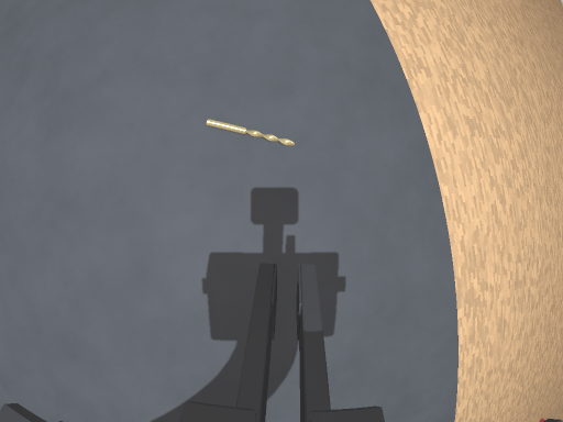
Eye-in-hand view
The off-center distance of the drill bit from the gripper centerline is 35mm to the left.
The off-center distance of the spot at pixel column 127, row 228 from the gripper centerline is 129mm to the left.
The off-center distance of the spot at pixel column 368, row 243 from the gripper centerline is 69mm to the right.
The off-center distance of the spot at pixel column 399, row 147 from the gripper centerline is 102mm to the right.
Moving straight along its axis, the tool tip reaches the level of the spot at pixel column 399, row 147 after 158mm.
The gripper's remaining advance to be level with the drill bit is 131mm.
